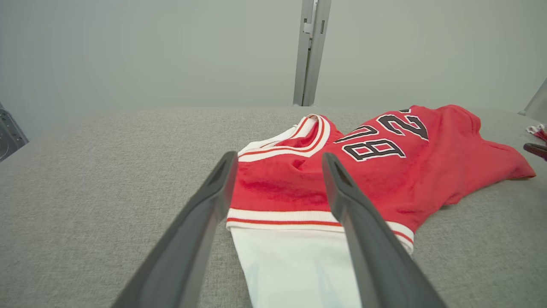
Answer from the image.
the surface at [155, 192] vs the surface at [339, 246] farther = The surface at [155, 192].
the surface at [307, 68] observed depth = 0.67 m.
the surface at [433, 176] depth (from camera) = 0.22 m.
the surface at [39, 98] z-depth = 0.63 m.
distance between the surface at [501, 137] and the surface at [433, 176] = 0.27 m.
the surface at [501, 137] observed depth = 0.35 m.
